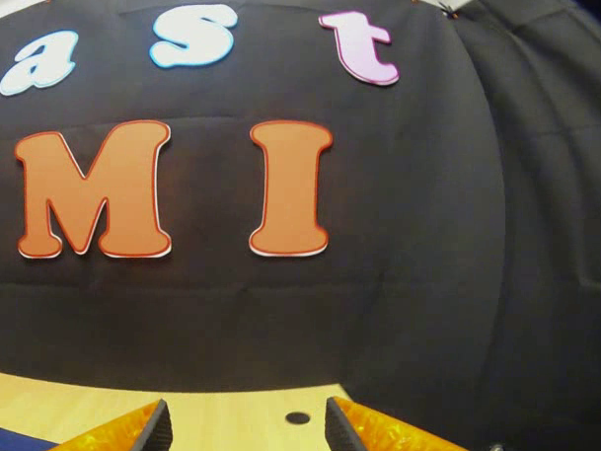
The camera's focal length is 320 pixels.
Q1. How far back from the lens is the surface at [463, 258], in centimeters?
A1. I'd say 69 centimeters.

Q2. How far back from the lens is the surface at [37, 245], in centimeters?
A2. I'd say 48 centimeters.

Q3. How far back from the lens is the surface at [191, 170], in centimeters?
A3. I'd say 59 centimeters.

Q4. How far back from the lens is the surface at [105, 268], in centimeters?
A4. I'd say 54 centimeters.

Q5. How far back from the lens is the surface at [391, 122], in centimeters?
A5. I'd say 71 centimeters.

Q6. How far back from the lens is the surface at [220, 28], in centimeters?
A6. I'd say 60 centimeters.

